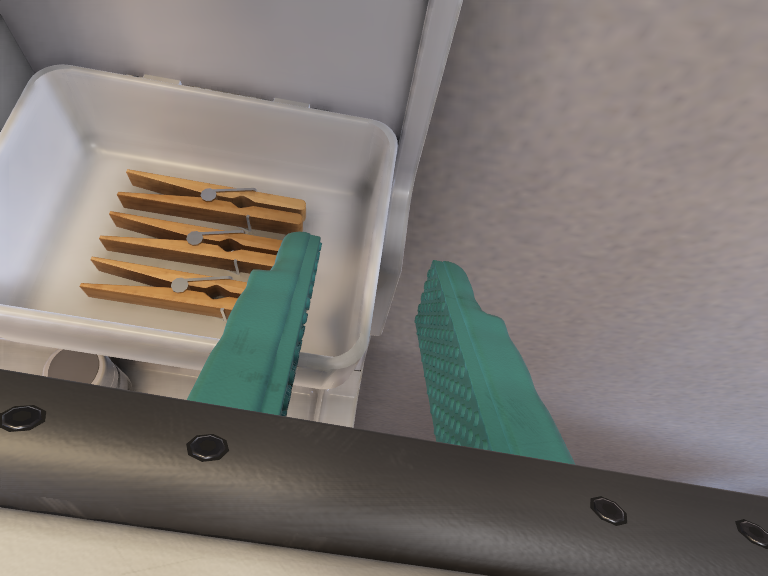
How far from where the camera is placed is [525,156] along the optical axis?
0.27m

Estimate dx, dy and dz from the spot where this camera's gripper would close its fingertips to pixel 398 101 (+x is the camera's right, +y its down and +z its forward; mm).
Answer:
(10, -68, 29)

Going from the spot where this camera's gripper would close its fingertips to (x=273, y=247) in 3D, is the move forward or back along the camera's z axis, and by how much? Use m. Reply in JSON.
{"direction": "forward", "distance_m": 0.031}

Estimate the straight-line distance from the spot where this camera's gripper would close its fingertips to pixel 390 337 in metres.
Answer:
0.32

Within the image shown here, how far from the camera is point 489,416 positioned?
0.11 m

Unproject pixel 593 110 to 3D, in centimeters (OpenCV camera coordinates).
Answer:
(8.7, -7.4, 23.5)

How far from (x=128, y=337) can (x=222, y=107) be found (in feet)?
0.32

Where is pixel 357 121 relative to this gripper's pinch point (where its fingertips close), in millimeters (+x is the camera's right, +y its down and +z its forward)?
(-5, -61, 28)

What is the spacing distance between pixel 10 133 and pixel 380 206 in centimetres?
13.0

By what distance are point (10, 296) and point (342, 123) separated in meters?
0.14

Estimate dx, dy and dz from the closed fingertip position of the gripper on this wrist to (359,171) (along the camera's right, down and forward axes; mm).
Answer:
(-6, -46, 50)

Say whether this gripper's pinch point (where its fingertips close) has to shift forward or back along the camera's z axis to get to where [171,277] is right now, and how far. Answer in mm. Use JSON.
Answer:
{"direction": "forward", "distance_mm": 21}

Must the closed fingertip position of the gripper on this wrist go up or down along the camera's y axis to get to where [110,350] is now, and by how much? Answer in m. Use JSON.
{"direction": "down", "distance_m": 0.023}

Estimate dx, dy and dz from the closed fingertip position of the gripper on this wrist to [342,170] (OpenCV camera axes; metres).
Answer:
(-0.013, -0.047, 0.051)

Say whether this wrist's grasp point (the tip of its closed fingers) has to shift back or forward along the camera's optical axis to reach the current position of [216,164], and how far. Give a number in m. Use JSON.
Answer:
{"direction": "forward", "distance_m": 0.055}

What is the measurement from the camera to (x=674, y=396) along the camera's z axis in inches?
21.30

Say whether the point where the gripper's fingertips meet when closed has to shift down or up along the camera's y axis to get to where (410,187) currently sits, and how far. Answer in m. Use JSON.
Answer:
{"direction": "up", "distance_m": 0.042}

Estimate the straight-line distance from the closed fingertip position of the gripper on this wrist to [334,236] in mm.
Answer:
55

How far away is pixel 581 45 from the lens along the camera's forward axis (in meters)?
0.21

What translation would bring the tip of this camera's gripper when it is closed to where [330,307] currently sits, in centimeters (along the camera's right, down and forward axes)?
(-1.6, 1.0, 3.5)
